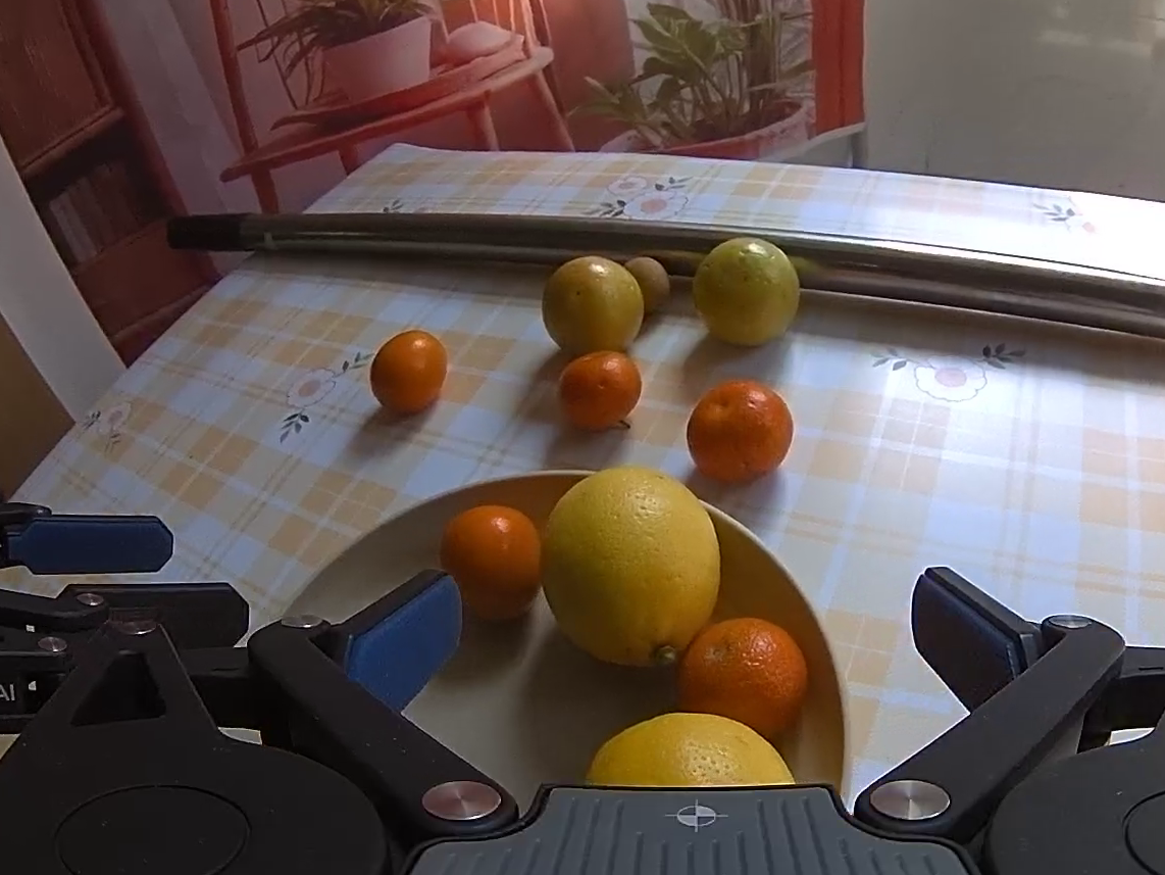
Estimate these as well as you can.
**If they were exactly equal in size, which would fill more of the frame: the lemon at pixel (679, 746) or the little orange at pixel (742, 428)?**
The lemon.

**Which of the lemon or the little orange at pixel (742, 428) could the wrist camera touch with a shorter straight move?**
The lemon.

